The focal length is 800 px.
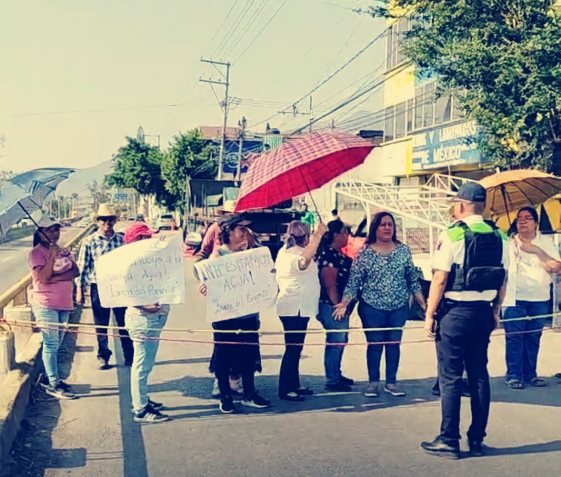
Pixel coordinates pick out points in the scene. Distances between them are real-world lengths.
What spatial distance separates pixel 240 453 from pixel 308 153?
8.51ft

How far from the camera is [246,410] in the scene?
7.03 metres

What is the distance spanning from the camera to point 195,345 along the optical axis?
10.3 meters

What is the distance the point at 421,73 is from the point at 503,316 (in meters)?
6.77

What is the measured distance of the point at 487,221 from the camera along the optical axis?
232 inches

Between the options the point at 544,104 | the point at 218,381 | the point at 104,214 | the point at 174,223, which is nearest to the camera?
the point at 218,381

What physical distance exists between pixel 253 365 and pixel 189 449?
1350 millimetres

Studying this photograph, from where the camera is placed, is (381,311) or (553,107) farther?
(553,107)

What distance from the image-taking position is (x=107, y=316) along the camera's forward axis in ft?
29.8

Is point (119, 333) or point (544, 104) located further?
point (544, 104)

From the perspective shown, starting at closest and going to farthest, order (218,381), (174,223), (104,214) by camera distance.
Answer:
(218,381), (104,214), (174,223)

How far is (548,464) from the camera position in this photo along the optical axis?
18.4 feet

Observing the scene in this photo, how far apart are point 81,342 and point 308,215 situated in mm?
11927

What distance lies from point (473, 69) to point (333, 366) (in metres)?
6.13

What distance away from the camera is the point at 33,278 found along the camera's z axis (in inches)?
294

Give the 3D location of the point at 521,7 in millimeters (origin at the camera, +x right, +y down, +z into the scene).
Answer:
(3640, -3483, 12109)

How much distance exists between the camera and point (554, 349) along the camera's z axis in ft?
32.8

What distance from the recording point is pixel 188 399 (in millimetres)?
7477

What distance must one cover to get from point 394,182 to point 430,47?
1840 centimetres

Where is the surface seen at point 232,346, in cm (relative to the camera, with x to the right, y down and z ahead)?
(-42, 95, 702)

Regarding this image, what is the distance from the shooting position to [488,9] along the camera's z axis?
12.3m

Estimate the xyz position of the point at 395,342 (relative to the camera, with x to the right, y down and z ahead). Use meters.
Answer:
(1.08, 0.97, 7.49)

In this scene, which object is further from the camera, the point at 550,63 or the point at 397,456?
the point at 550,63
